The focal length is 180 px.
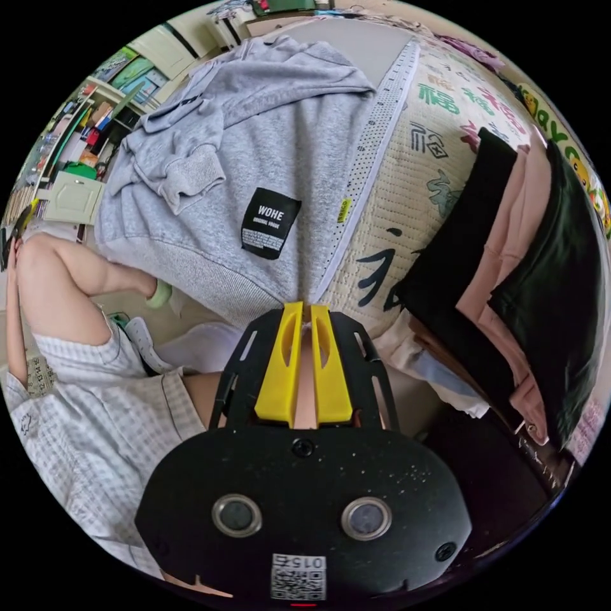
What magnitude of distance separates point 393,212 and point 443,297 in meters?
0.116

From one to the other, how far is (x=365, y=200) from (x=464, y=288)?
150mm

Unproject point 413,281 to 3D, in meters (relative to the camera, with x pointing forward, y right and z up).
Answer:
(0.173, 0.115, 0.031)

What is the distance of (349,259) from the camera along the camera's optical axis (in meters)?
0.200

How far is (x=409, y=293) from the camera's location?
0.174 metres

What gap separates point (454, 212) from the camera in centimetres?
15.7

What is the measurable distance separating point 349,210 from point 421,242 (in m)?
0.097

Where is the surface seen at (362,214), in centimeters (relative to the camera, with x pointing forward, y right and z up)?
(19.1, 6.6, 11.4)

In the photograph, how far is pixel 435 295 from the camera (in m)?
0.162

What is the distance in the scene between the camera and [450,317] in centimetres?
15.4

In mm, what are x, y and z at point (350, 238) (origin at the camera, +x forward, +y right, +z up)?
(190, 49, 81)

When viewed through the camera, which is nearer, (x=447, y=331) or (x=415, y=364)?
(x=447, y=331)

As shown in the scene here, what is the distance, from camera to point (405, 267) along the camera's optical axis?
0.624 feet

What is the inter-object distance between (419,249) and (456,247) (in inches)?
1.79

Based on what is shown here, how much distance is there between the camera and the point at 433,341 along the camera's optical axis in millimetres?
169

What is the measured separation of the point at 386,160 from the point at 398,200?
0.210 ft

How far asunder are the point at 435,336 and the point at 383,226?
0.139 m

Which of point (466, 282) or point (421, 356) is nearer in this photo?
point (466, 282)

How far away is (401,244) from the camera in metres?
0.188

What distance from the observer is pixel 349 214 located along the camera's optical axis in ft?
0.583
